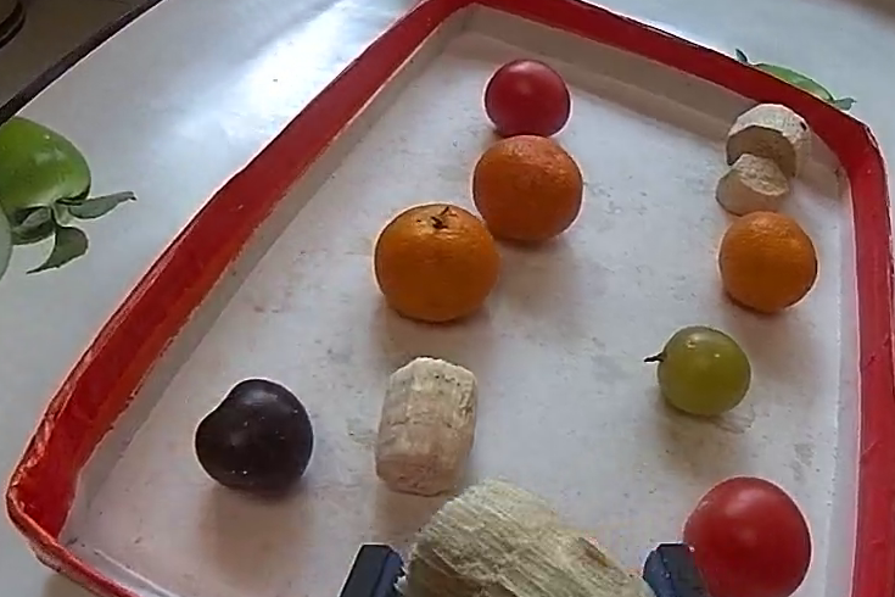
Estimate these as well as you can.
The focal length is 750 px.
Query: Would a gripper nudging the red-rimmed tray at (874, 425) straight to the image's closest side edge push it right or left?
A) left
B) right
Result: B) right
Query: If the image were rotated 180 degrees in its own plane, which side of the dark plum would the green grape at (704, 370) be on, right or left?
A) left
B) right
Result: A) left
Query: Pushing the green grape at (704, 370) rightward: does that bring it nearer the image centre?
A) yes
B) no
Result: B) no
